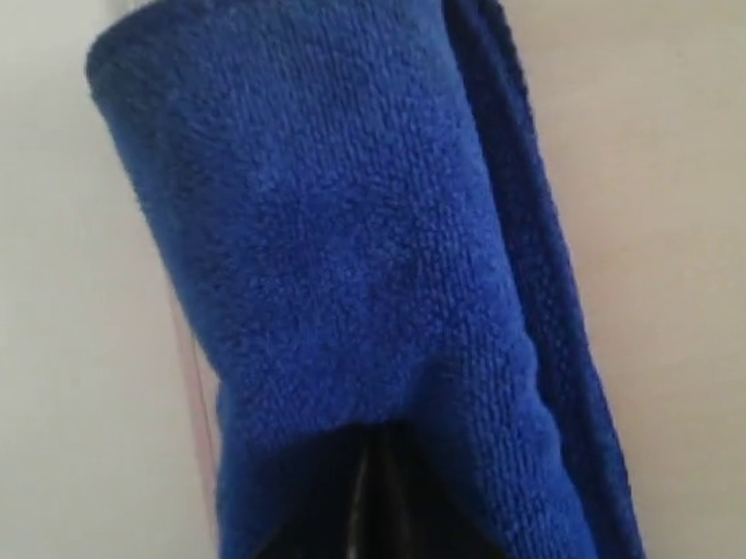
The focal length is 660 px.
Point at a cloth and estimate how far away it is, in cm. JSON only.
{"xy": [331, 158], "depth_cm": 10.8}
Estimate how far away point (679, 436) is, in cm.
13.6
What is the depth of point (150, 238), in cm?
15.9
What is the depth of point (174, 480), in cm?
16.3
